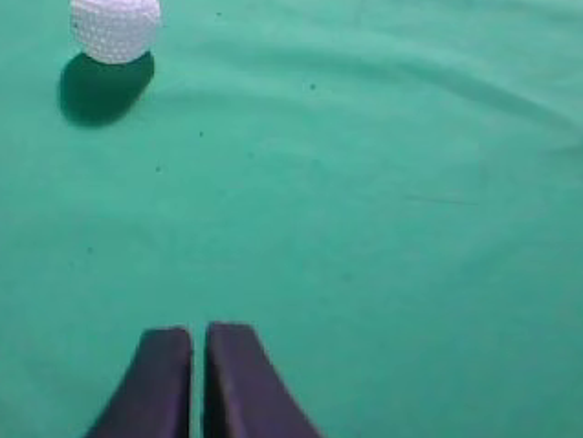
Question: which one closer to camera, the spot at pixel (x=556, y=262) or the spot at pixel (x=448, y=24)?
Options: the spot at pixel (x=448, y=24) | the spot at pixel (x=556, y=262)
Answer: the spot at pixel (x=556, y=262)

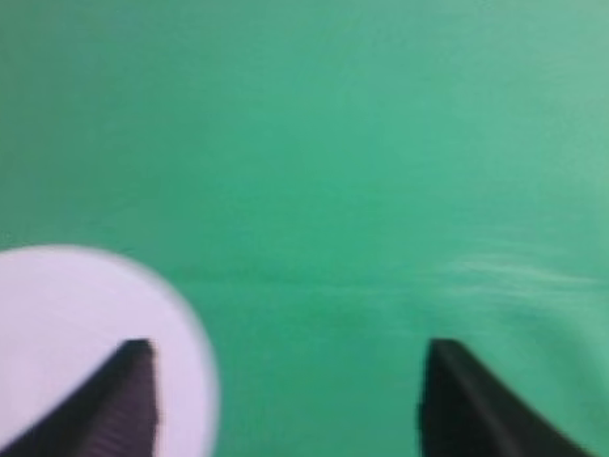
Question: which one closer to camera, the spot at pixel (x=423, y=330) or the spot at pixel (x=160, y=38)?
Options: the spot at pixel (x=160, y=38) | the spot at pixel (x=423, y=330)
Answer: the spot at pixel (x=160, y=38)

